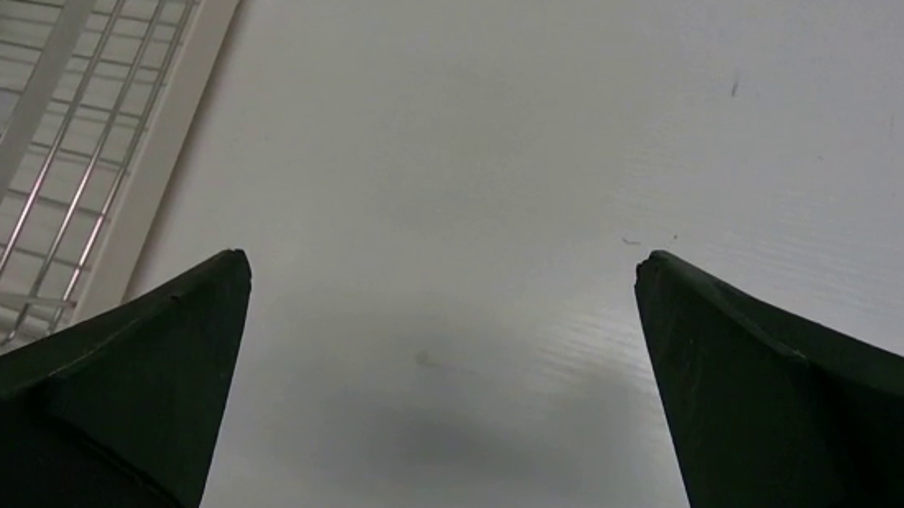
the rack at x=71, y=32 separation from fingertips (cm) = 24
